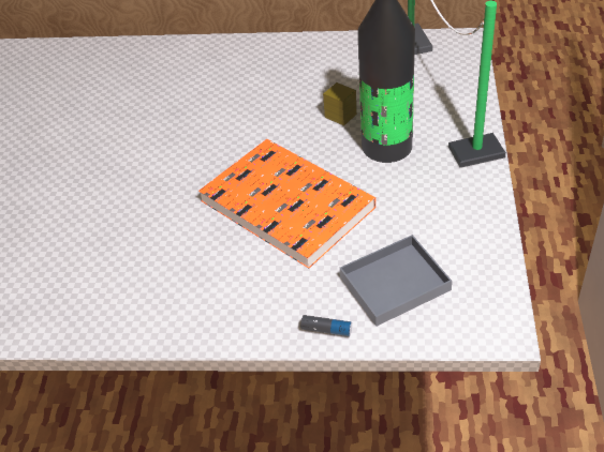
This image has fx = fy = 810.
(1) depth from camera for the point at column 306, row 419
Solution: 6.8 feet
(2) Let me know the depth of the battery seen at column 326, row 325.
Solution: 3.7 feet
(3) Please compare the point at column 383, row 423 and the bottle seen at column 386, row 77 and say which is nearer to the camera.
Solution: The bottle seen at column 386, row 77
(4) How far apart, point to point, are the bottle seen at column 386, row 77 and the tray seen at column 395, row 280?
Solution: 1.0 feet
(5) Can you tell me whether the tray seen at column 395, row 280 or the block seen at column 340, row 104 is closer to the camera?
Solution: The tray
